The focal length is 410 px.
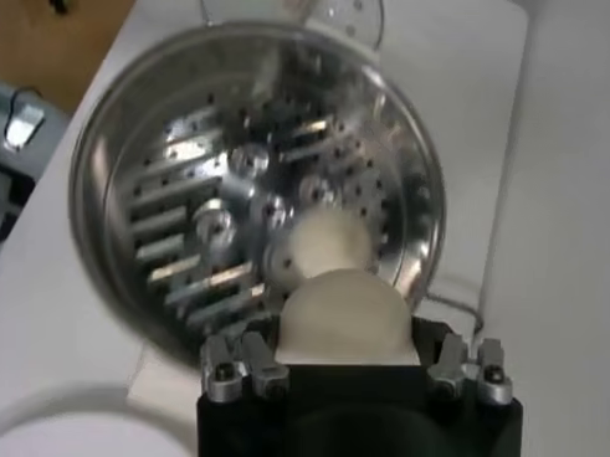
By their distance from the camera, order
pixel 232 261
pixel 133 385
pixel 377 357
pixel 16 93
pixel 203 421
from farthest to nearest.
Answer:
pixel 16 93
pixel 232 261
pixel 133 385
pixel 377 357
pixel 203 421

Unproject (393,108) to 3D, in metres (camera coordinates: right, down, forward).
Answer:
(0.082, -0.111, 0.379)

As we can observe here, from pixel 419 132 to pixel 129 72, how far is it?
0.803 ft

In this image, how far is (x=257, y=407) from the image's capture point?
141mm

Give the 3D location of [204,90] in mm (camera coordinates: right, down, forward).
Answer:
(-98, -135, 409)

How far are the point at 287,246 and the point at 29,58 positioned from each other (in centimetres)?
134.1

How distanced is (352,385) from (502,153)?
0.607m

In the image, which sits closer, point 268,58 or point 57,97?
point 268,58

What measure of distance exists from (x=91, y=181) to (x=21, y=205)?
2.586 feet

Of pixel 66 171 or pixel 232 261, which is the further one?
pixel 66 171

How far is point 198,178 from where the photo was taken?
1.278 feet

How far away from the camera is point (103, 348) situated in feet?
1.563

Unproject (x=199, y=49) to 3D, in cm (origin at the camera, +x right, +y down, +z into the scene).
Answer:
(-9.0, -15.3, 35.7)

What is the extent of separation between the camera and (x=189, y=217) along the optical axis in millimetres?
380

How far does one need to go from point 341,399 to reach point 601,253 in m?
0.406

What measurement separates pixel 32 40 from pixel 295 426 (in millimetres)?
1587

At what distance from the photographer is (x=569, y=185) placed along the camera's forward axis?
1.634ft

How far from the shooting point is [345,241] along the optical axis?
1.179 ft

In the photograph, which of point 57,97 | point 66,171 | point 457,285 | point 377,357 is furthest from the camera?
point 57,97

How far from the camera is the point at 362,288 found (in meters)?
0.237

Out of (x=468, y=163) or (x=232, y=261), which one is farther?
(x=468, y=163)

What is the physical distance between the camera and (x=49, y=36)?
1328 millimetres

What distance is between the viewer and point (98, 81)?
55.4cm
